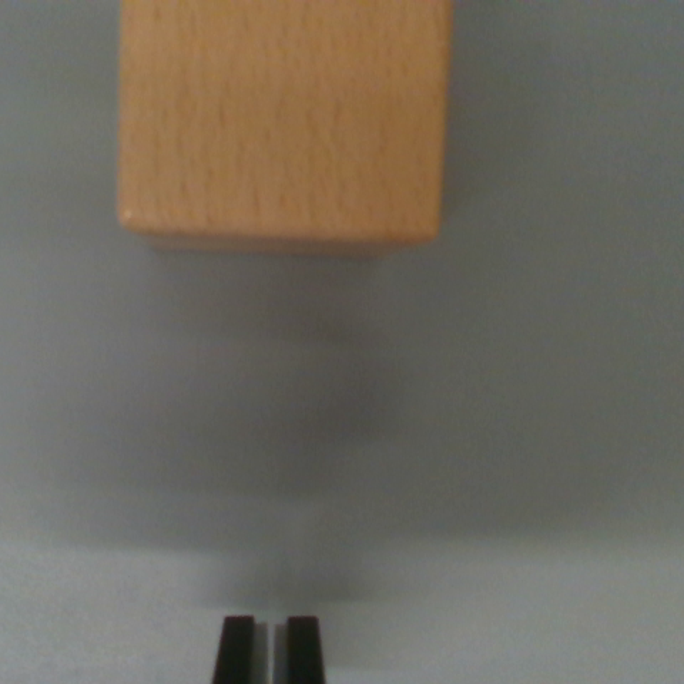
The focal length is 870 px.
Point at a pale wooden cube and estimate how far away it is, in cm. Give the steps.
Location: (282, 121)
Opposite edges: (118, 123), (445, 123)
Size in pixels = 445 - 118 = 327 px
Real size ≈ 4.3 cm
Depth = focal length · real size / size in pixels = 870 · 4.3 / 327 = 11.4 cm
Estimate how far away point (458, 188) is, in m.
0.159
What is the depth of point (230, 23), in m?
0.115
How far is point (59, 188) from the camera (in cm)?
15.5
